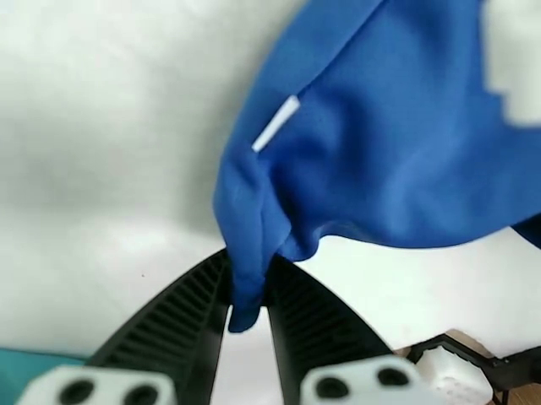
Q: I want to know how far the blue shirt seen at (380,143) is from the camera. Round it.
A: Approx. 12 centimeters.
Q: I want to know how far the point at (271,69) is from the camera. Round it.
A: Approx. 11 centimeters.
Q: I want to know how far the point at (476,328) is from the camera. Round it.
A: Approx. 21 centimeters.
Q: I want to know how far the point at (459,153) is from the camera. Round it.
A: Approx. 13 centimeters.
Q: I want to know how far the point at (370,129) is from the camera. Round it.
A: Approx. 12 centimeters.
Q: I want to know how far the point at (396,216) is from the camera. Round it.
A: Approx. 14 centimeters.
